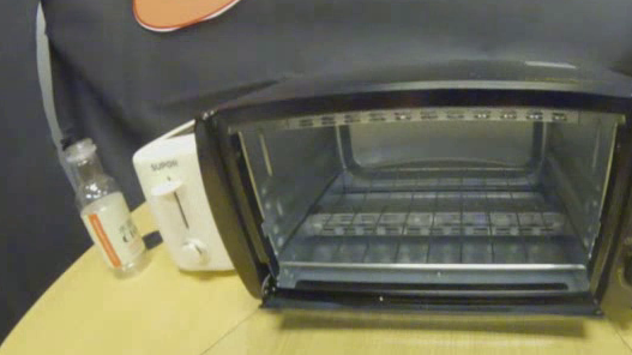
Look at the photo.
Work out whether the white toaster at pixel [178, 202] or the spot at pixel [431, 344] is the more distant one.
the white toaster at pixel [178, 202]

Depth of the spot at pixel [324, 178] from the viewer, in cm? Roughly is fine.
43 cm

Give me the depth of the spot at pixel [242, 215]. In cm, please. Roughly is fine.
29 cm

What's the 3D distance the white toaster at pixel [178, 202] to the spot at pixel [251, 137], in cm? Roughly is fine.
14 cm

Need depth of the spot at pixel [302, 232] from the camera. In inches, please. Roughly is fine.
14 in

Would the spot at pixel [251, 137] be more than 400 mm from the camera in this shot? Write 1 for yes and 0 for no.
0

